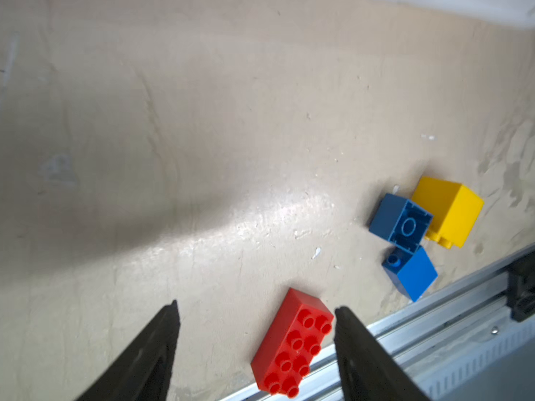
Which object is more distant from the gripper's fingertips, the blue lego at pixel <401, 222> or the yellow brick at pixel <454, 205>?
=> the yellow brick
When the yellow brick at pixel <454, 205> is moved to the small red lego at pixel <302, 324>, does it go right or left in the photo?
=> left
Which vertical direction in the frame gets the small red lego at pixel <302, 324> over to the blue lego at pixel <401, 222>?
=> up
